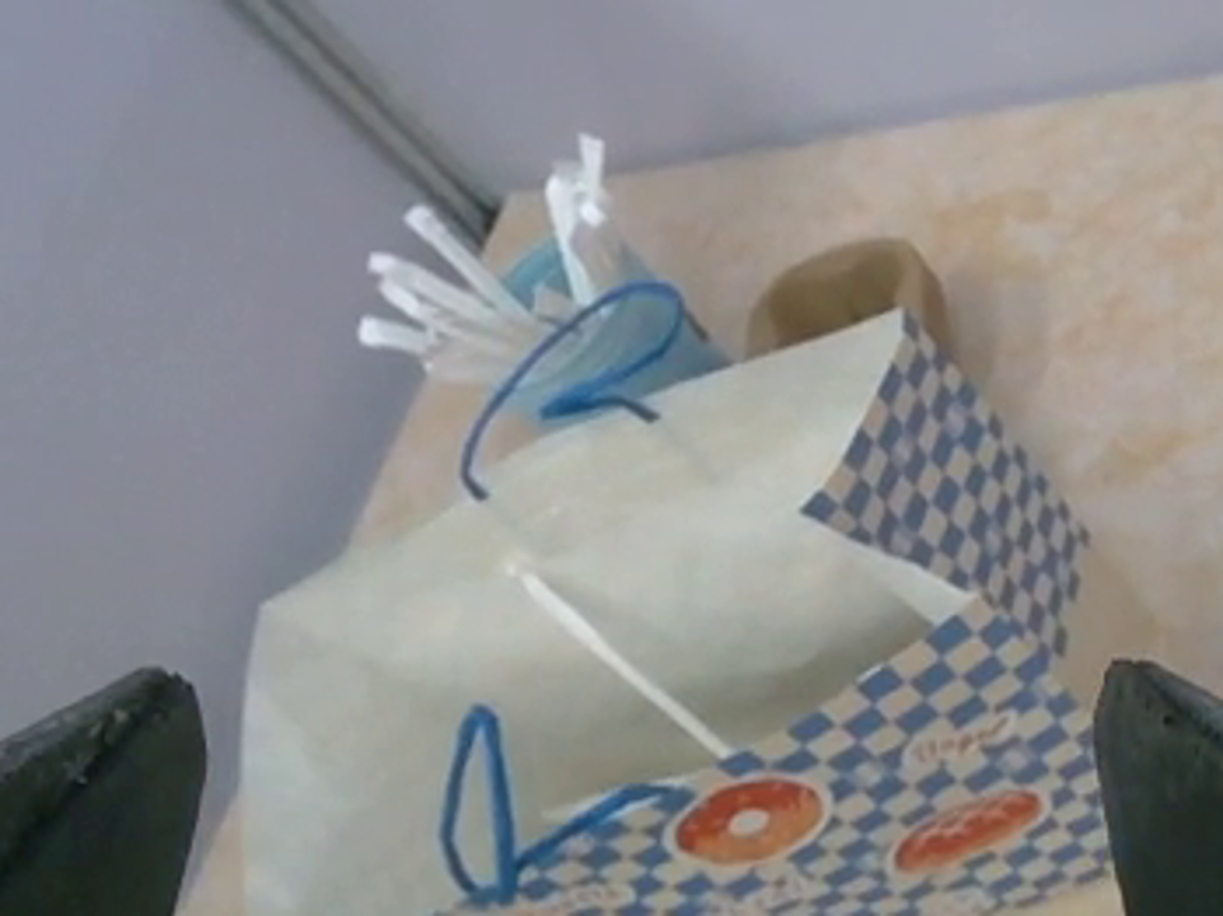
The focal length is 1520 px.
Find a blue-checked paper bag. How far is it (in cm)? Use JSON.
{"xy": [753, 896], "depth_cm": 48.8}
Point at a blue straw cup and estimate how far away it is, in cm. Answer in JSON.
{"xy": [637, 344], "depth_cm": 79.1}
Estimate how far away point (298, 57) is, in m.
1.08
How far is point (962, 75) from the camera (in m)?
0.92
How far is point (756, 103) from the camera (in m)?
1.01
